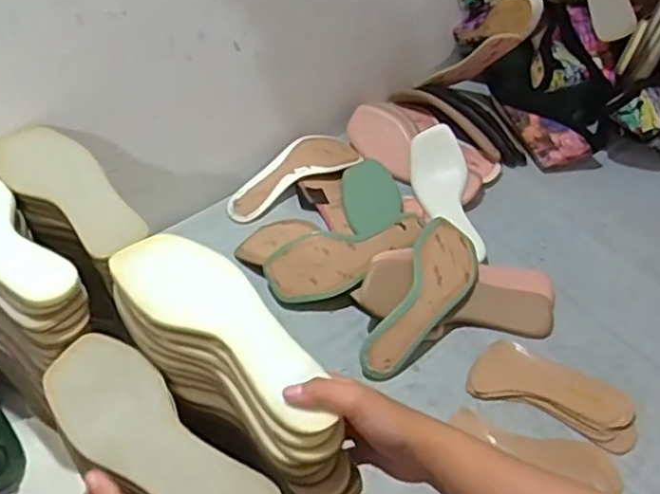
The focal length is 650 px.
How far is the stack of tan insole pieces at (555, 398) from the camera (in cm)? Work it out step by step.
Endpoints: (473, 363), (637, 430)
Real size: about 20.0 cm
Size in pixels = sqrt((637 - 473)^2 + (430 - 363)^2) = 177 px
Distance = focal length * real size / size in pixels = 650 * 20.0 / 177 = 73.4 cm
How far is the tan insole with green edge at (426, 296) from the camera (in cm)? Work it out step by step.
Endpoints: (458, 228), (380, 381)
Real size: about 21.4 cm
Size in pixels = sqrt((458 - 380)^2 + (381 - 228)^2) = 172 px
Distance = focal length * real size / size in pixels = 650 * 21.4 / 172 = 80.9 cm
